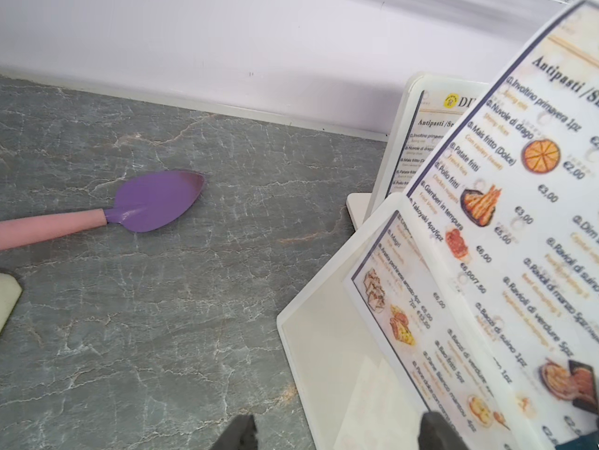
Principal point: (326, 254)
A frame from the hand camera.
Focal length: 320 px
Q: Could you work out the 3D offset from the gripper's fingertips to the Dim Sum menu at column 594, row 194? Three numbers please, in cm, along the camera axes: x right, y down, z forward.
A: (11.3, -7.4, 4.1)
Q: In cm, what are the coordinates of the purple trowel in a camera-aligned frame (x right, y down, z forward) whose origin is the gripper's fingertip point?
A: (-20.9, -11.5, 28.4)
